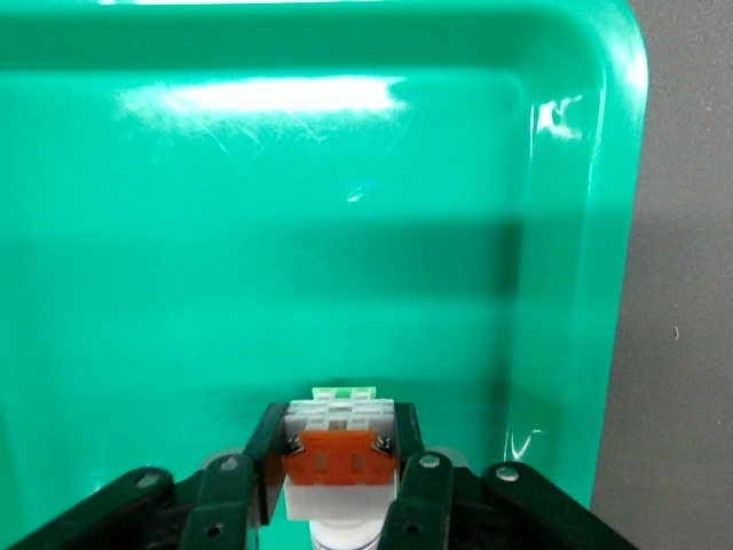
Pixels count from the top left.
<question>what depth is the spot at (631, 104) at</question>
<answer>126 millimeters.</answer>
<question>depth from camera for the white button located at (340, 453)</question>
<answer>135 millimeters.</answer>
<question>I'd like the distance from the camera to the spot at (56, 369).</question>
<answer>183 millimeters.</answer>
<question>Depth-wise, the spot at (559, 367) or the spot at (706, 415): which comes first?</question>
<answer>The spot at (559, 367).</answer>
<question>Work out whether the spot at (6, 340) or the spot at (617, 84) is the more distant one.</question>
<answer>The spot at (6, 340).</answer>
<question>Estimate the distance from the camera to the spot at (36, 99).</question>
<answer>156 millimeters.</answer>
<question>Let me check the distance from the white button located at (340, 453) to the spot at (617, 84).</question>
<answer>134 millimeters.</answer>
